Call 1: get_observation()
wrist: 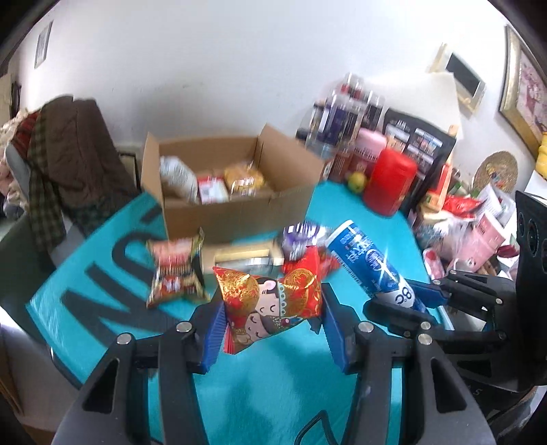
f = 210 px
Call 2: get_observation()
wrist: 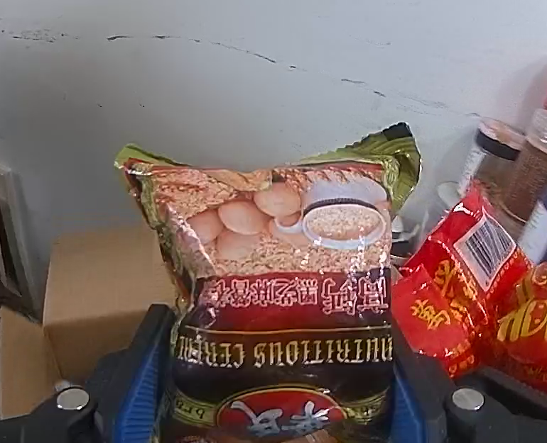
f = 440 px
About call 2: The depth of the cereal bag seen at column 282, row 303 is 4in.
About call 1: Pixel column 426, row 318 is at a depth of 4in.
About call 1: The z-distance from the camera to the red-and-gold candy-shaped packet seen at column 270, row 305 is 4in.
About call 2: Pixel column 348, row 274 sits 4in from the camera.
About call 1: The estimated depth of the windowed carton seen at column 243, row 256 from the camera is 10in.
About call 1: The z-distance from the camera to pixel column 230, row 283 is 4in.
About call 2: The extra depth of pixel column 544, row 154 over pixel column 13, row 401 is 6in.
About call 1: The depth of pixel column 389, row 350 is 2in.
